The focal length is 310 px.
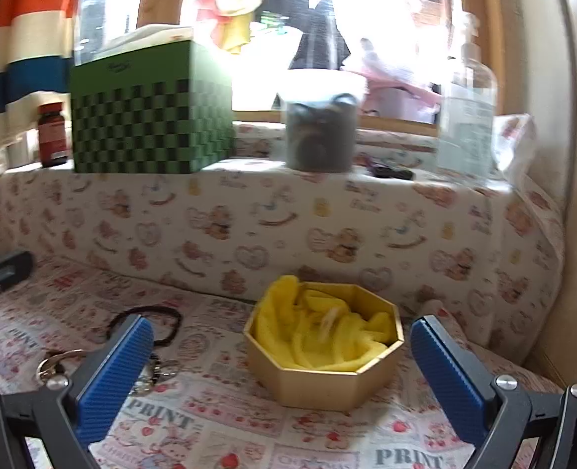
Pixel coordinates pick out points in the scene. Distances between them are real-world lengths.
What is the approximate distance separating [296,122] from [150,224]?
20.2cm

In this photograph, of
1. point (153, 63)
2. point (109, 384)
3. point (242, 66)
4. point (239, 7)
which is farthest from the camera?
point (242, 66)

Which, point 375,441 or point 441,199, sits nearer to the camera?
point 375,441

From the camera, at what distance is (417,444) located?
0.496 feet

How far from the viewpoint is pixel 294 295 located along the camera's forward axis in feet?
0.861

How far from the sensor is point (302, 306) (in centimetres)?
28.1

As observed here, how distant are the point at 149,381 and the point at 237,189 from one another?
0.197 m

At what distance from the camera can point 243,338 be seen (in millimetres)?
271

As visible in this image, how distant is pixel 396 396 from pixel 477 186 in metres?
0.228

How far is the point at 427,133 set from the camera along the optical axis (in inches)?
15.19

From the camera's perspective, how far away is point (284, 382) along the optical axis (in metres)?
0.186

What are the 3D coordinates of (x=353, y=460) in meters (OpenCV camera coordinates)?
(0.041, 0.140, 0.147)

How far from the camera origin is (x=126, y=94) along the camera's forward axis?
25.4 centimetres

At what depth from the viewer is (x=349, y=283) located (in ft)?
0.932

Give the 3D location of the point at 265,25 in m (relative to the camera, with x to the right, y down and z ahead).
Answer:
(-0.058, -0.546, 0.661)

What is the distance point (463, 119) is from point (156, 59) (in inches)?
12.82

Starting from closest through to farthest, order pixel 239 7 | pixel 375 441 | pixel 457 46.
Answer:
pixel 375 441 → pixel 457 46 → pixel 239 7

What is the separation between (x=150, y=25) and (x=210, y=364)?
1.222 feet

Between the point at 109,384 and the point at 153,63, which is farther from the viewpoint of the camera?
the point at 153,63

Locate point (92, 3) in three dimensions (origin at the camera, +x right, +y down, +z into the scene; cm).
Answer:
(-54.6, -64.6, 53.0)

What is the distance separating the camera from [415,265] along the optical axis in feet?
0.972

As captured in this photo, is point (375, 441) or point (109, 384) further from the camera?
point (375, 441)

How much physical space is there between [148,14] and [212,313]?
0.505m
